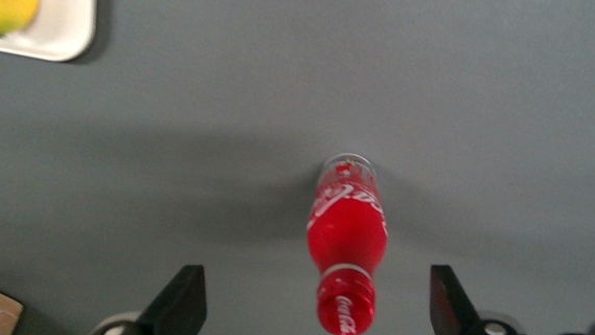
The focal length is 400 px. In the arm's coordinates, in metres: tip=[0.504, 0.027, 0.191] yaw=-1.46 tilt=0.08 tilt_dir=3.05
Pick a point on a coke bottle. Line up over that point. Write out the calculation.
Coke bottle: pixel (346, 254)
Going straight down, the gripper lands at: (331, 149)
Gap right in the picture ≈ 0.013 m
Gap up in the picture ≈ -0.023 m
Picture right, in the arm's axes = (cos(yaw), sin(yaw)) = (cos(-1.46), sin(-1.46)) = (0.111, -0.994)
Picture up, in the arm's axes = (-sin(yaw), cos(yaw)) = (0.994, 0.111)
Move = gap right * picture right + gap up * picture up = 0.013 * (0.111, -0.994) + (-0.023) * (0.994, 0.111) = (-0.021, -0.015) m
Goal = tip + move = (0.504, 0.027) + (-0.021, -0.015) = (0.483, 0.012) m
Distance to move = sqrt((-0.021)^2 + (-0.015)^2) = 0.026 m
Already lined up (within 0.02 m)? 0.026 >= 0.02, so no
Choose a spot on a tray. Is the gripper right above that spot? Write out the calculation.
Tray: pixel (73, 8)
Going straight down, the gripper lands at: (331, 149)
Gap right in the picture ≈ -0.211 m
Gap up in the picture ≈ 0.122 m
Picture right, in the arm's axes = (cos(yaw), sin(yaw)) = (cos(-1.46), sin(-1.46)) = (0.111, -0.994)
Picture up, in the arm's axes = (-sin(yaw), cos(yaw)) = (0.994, 0.111)
Move = gap right * picture right + gap up * picture up = -0.211 * (0.111, -0.994) + 0.122 * (0.994, 0.111) = (0.098, 0.223) m
Goal = tip + move = (0.504, 0.027) + (0.098, 0.223) = (0.602, 0.250) m
Distance to move = sqrt(0.098^2 + 0.223^2) = 0.244 m
Lined up (within 0.02 m)? 0.244 >= 0.02, so no
